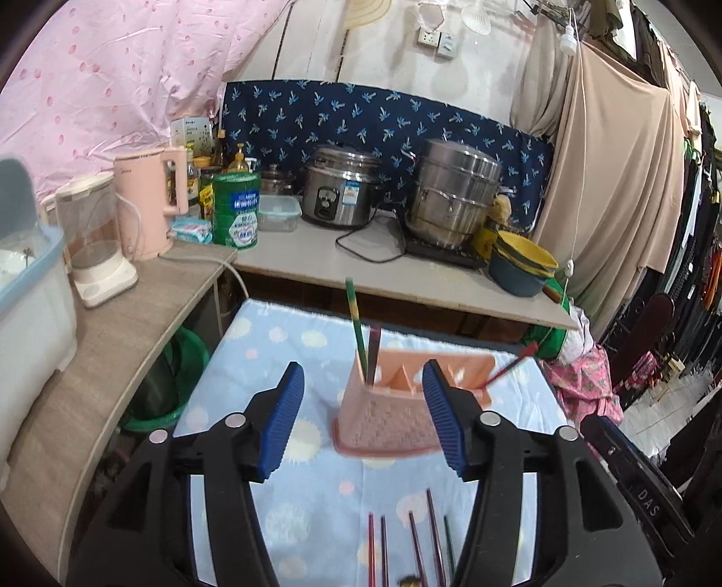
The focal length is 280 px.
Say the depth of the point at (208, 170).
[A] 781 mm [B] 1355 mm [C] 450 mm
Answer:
[A]
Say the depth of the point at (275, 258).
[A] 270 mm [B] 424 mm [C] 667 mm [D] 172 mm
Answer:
[C]
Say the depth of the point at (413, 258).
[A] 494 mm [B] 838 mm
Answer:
[B]
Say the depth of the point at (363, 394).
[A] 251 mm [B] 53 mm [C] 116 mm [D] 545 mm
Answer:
[A]
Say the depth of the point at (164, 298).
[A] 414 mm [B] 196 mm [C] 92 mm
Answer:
[A]
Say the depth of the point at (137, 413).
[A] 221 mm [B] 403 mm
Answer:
[B]
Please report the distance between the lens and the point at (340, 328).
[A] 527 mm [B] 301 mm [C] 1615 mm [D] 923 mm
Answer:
[A]
